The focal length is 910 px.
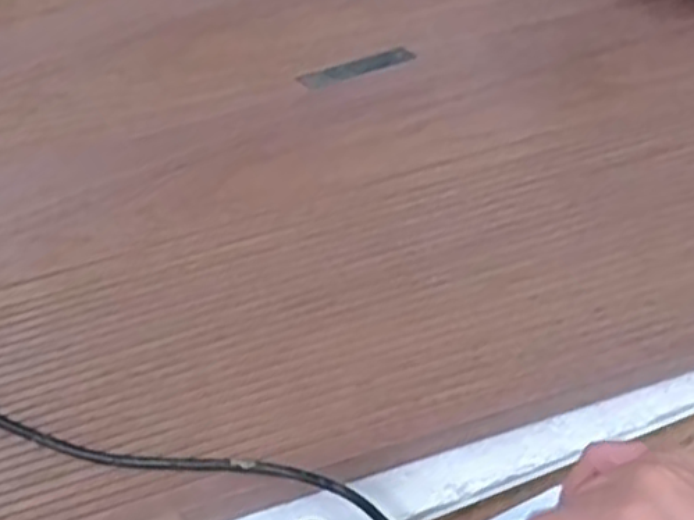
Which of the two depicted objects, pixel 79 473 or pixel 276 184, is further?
pixel 276 184

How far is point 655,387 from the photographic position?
0.655 m

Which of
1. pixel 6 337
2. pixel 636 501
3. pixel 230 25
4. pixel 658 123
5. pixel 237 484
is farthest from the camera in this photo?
pixel 230 25

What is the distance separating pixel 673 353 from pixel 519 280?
0.117 m

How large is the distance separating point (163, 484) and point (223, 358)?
0.328ft

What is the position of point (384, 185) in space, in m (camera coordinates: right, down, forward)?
(0.030, -0.059, 0.716)

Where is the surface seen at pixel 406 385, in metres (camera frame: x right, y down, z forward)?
(0.041, 0.086, 0.623)

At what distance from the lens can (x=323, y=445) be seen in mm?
598

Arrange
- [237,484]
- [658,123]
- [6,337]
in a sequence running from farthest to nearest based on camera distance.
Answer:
[658,123] → [6,337] → [237,484]

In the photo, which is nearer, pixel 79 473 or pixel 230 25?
pixel 79 473

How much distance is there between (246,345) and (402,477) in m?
0.144

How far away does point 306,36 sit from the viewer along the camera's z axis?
2.649 feet

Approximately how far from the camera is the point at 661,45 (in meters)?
0.784

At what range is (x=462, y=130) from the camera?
74.7 centimetres

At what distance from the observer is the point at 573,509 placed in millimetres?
354

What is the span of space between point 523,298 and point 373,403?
0.137 m

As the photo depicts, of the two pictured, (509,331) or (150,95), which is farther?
(150,95)

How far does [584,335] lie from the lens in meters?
0.638

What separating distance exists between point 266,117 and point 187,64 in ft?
0.323

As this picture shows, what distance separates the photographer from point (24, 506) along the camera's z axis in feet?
1.927

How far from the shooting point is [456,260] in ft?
2.228

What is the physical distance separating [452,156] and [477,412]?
224mm

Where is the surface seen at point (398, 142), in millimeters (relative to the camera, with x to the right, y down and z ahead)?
(42, -96, 739)
